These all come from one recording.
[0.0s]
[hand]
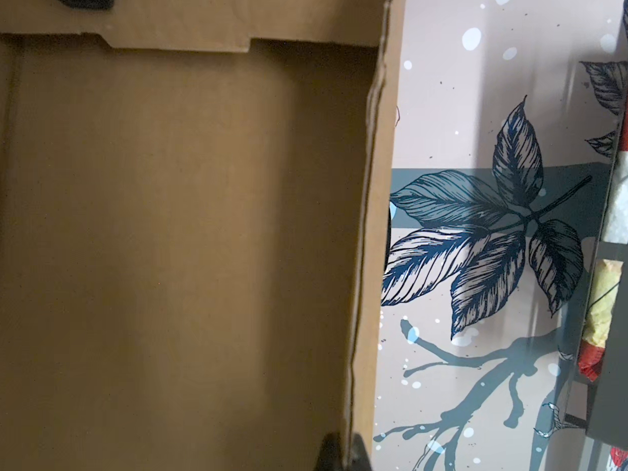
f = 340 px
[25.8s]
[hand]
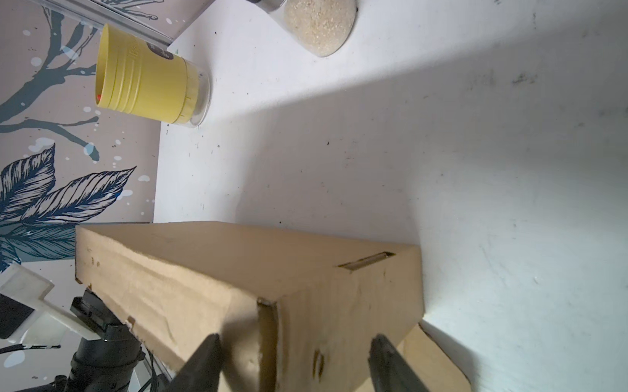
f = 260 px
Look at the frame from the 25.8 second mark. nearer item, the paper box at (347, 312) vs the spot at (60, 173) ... the paper box at (347, 312)
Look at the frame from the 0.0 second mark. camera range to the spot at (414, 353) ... 55 cm
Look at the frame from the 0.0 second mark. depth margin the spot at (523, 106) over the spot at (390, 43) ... 34 cm
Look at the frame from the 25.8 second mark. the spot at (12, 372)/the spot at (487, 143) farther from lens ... the spot at (12, 372)
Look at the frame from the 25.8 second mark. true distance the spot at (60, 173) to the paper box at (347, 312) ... 75 cm
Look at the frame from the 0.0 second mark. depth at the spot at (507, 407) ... 51 cm
